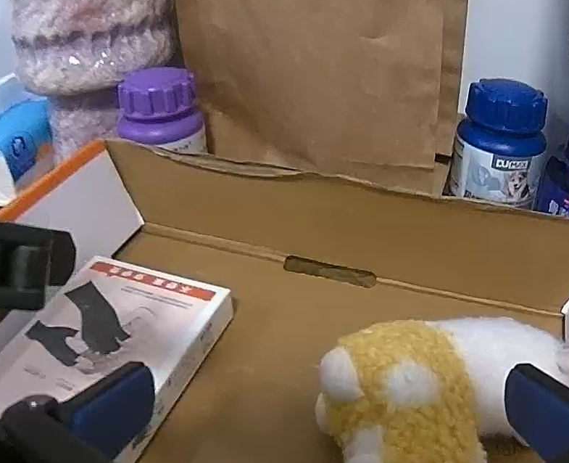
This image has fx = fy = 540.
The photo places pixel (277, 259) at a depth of 13.5 in.
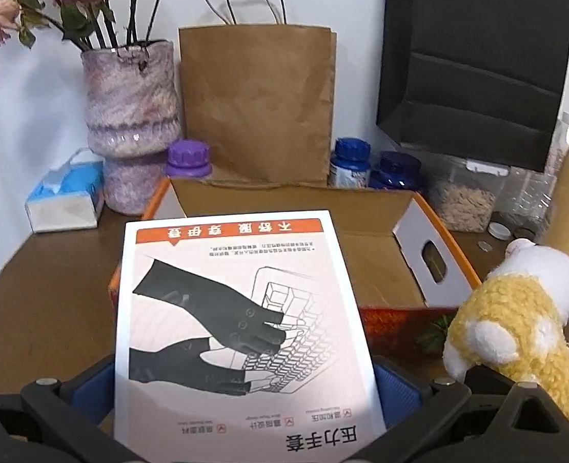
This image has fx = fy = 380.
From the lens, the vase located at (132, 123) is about 17.2 in away.
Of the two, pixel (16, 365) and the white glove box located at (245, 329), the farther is pixel (16, 365).
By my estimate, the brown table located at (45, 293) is 14.4 in from the camera.
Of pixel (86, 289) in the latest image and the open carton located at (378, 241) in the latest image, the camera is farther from the open carton located at (378, 241) in the latest image.
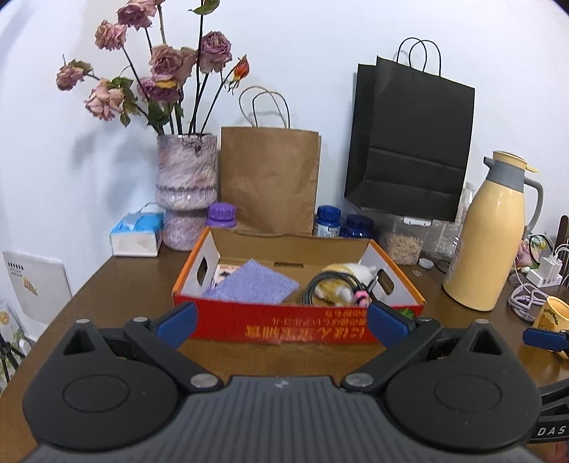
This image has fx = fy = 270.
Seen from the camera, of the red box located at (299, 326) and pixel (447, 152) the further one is pixel (447, 152).
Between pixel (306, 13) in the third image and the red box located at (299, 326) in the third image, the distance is 25.1 in.
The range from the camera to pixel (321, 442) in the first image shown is 9.2 in.
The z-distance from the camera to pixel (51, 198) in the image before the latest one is 17.6 in.
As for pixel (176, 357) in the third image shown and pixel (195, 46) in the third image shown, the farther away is pixel (195, 46) in the third image shown.
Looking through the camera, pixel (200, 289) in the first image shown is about 11.4 in away.
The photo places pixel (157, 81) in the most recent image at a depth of 12.7 in.
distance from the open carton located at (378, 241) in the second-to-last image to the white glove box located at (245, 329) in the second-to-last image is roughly 15.8 in
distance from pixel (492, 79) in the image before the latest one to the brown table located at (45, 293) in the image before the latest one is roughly 24.3 in
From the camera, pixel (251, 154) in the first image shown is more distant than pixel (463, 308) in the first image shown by 3.7 in.
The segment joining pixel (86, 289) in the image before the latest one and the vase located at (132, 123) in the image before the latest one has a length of 8.3 in.
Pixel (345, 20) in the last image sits 17.8 in from the camera.
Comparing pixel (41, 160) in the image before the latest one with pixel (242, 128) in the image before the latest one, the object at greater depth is pixel (41, 160) in the image before the latest one.
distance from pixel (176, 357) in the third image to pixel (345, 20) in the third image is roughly 27.1 in
